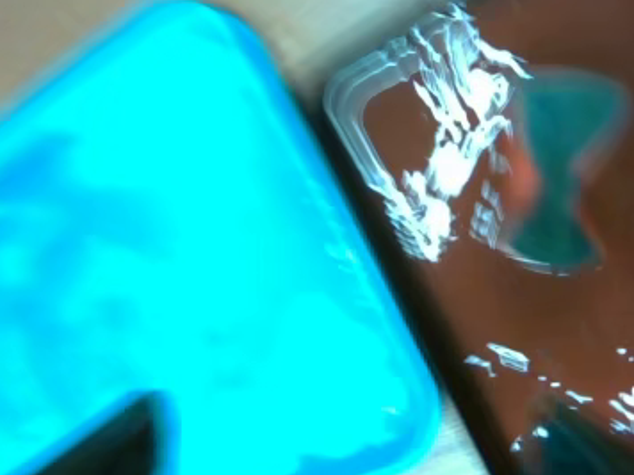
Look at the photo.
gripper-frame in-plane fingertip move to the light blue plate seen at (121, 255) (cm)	15.2 left, 11.4 down
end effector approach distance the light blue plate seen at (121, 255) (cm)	26.3
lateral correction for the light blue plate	left
